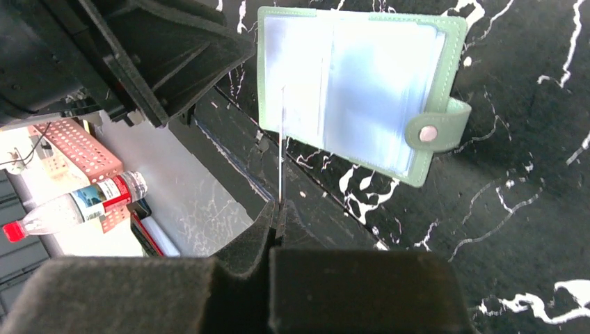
> What distance separates the spot at pixel (478,85) from the camera?
Options: 16 cm | 35 cm
16 cm
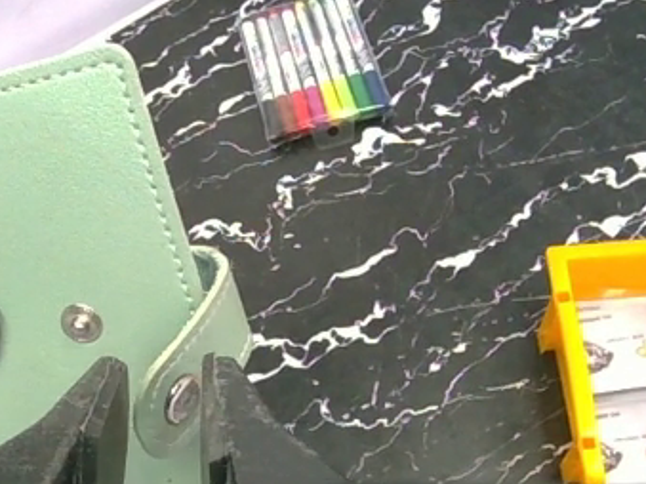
> What distance separates the spot at pixel (406,187) from the camera?
Options: 66 cm | 112 cm
66 cm
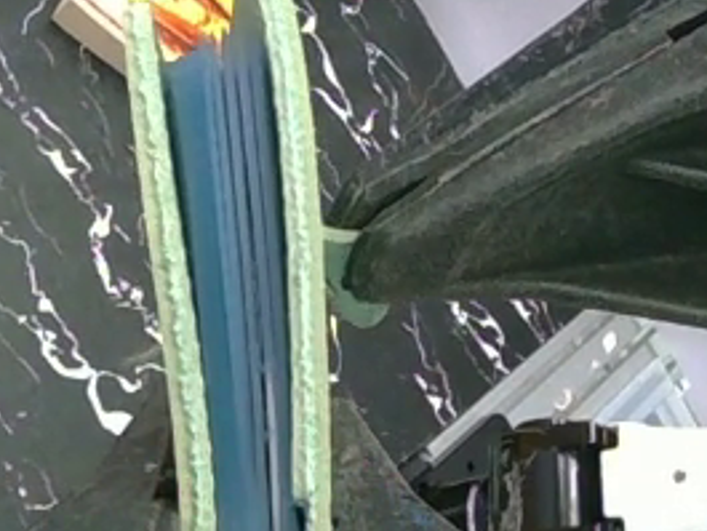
> What distance separates the spot at pixel (702,438) from the camera?
Options: 34 cm | 54 cm
54 cm
